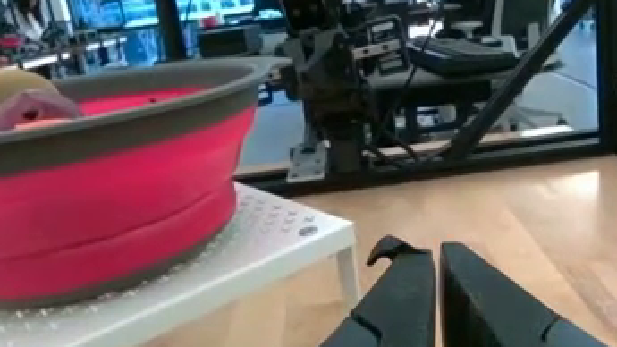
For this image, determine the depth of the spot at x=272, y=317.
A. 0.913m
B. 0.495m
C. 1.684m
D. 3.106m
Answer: B
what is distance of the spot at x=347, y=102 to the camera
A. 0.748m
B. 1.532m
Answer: A
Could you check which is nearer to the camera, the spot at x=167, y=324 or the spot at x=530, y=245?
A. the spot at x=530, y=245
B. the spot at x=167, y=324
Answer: B
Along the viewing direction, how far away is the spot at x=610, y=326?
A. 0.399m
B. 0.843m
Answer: A
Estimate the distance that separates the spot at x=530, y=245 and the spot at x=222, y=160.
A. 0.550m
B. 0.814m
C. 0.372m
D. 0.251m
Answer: C
